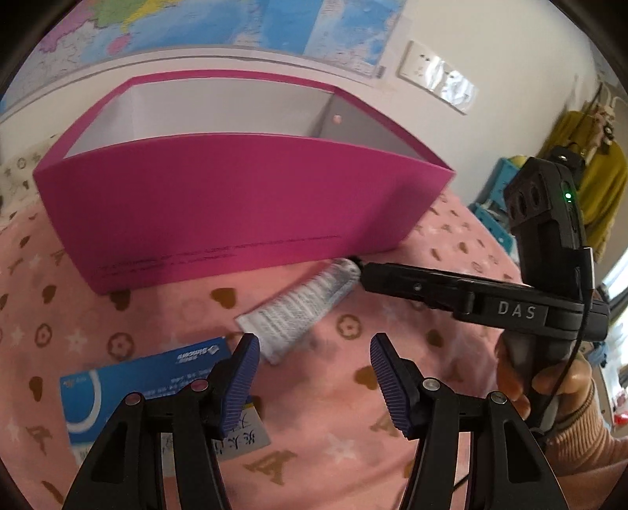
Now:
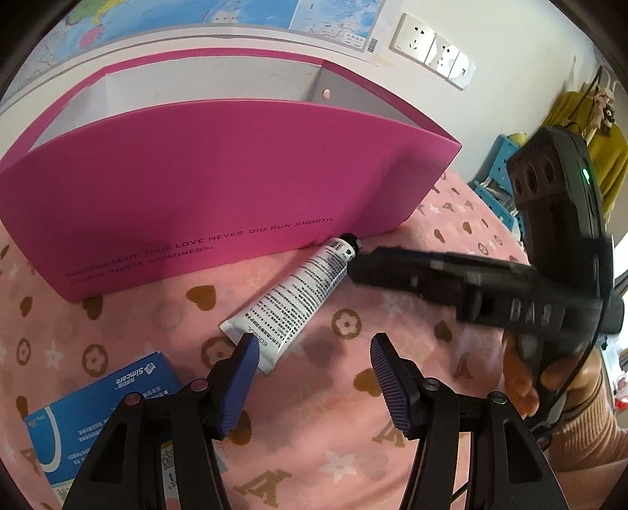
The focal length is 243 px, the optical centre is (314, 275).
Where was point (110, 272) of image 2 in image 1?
[143, 269]
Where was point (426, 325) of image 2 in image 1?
[418, 332]
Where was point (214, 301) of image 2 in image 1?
[234, 301]
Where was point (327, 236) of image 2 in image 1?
[335, 251]
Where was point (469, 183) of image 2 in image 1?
[470, 205]
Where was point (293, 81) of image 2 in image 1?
[307, 106]
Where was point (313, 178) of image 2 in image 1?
[325, 201]
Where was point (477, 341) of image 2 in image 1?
[467, 348]
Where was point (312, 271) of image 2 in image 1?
[319, 282]
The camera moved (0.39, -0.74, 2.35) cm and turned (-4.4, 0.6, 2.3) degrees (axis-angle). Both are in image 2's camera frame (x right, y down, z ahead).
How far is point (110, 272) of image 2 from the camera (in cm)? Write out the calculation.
Match in image 1: (143, 269)
Lens distortion: too large to triangulate
Depth ~ 9.8 cm
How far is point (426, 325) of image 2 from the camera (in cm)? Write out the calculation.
Match in image 1: (418, 332)
Lens distortion: too large to triangulate
Depth ~ 15.9 cm
